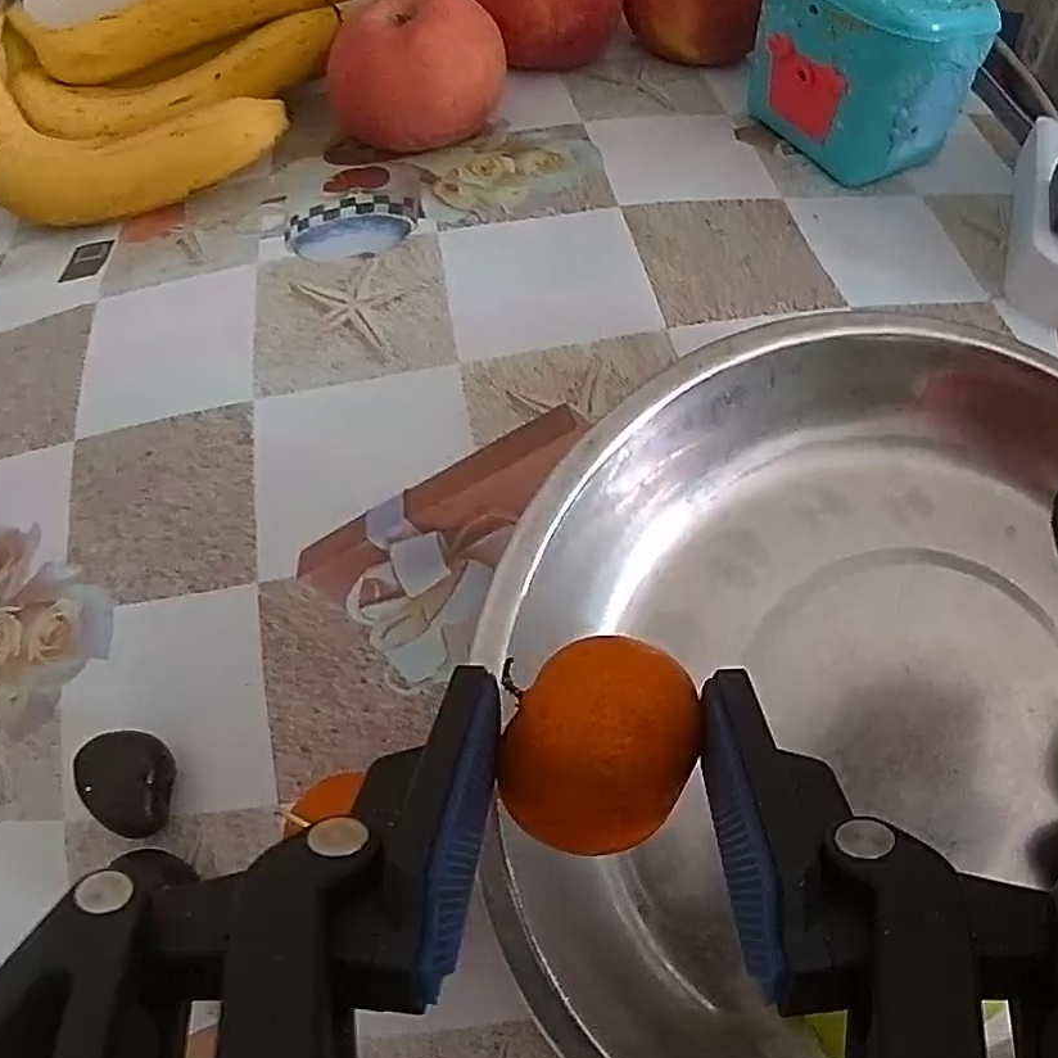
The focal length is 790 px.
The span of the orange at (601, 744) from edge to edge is 1.1 inches.
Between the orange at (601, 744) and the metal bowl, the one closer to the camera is the orange.
